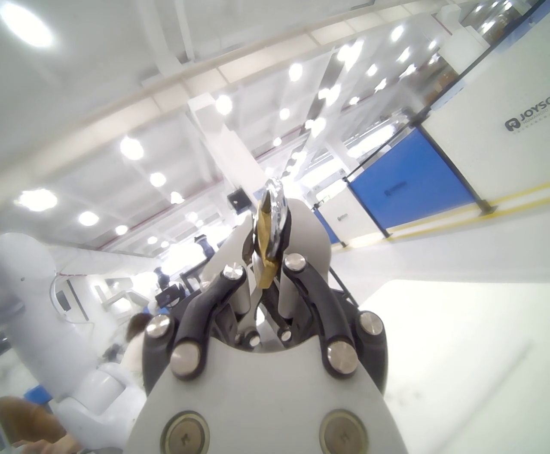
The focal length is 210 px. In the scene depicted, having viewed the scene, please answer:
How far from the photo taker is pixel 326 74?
14.630 ft

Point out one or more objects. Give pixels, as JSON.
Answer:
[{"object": "lock", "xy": [268, 245]}]

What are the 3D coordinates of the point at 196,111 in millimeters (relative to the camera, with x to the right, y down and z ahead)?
(-1010, -1420, 2731)

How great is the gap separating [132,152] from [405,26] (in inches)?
227.17

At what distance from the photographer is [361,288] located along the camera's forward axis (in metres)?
2.273

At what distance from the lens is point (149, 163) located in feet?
11.955

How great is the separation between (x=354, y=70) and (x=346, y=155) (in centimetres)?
225.2

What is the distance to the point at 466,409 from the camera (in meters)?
0.221

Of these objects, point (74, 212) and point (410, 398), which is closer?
point (410, 398)

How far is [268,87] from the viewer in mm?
3718

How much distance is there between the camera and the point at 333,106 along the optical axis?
497.4 cm

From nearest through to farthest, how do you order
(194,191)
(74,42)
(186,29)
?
(74,42) < (186,29) < (194,191)

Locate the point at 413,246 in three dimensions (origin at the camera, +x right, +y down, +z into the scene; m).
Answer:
(1.609, 0.329, 2.292)

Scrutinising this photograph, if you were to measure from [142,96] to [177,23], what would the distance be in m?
0.985

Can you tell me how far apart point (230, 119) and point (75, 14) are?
243.4 cm

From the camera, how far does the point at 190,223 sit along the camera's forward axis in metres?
6.394

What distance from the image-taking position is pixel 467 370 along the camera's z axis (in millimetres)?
265

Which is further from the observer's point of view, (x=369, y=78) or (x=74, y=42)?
(x=369, y=78)
